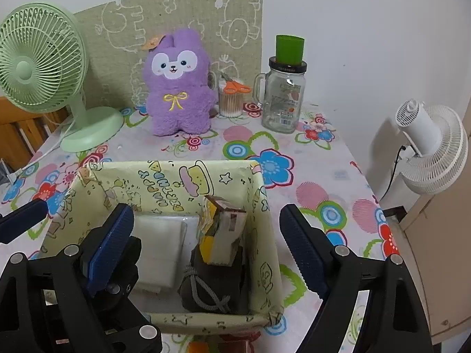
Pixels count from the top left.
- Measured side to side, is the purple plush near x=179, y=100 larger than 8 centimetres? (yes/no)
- yes
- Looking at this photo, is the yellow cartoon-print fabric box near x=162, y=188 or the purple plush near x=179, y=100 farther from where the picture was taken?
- the purple plush
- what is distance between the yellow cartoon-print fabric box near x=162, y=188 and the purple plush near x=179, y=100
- about 20.4 centimetres
